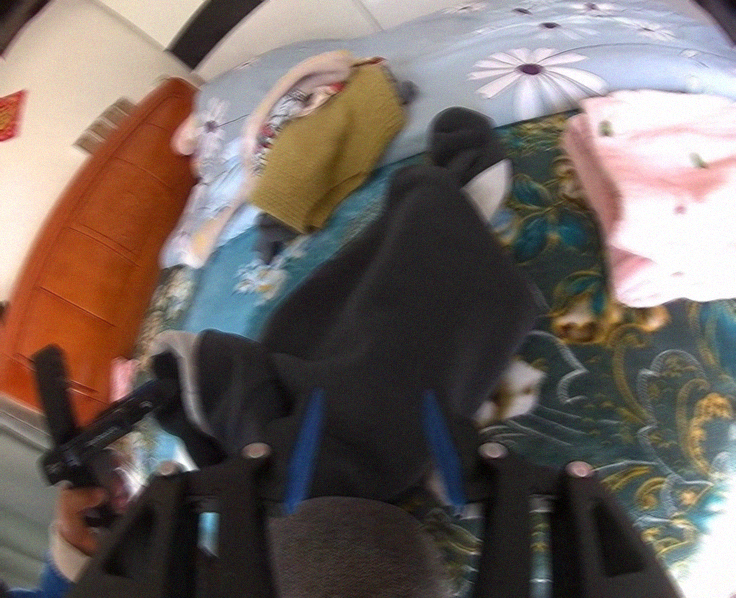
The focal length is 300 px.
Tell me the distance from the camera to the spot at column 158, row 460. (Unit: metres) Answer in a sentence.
The distance from the camera to the spot at column 158, row 460 comes out to 0.484 m.
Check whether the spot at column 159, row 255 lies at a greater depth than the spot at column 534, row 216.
yes
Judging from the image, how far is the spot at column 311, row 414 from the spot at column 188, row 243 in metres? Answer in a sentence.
Between the spot at column 311, row 414 and the spot at column 188, row 243, the distance is 0.847 m.
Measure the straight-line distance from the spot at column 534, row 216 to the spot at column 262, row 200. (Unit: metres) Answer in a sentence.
The distance separating the spot at column 534, row 216 and the spot at column 262, row 200 is roughly 0.404 m.
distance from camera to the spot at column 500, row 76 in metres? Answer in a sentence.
The distance from the camera to the spot at column 500, row 76 is 0.328 m.
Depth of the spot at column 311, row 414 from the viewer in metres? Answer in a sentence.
From the lens, the spot at column 311, row 414 is about 0.097 m away.
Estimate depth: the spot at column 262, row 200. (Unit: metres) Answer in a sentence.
Measured from the camera, the spot at column 262, row 200 is 0.464 m away.
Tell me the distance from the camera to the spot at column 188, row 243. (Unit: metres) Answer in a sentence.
The spot at column 188, row 243 is at a depth of 0.752 m.
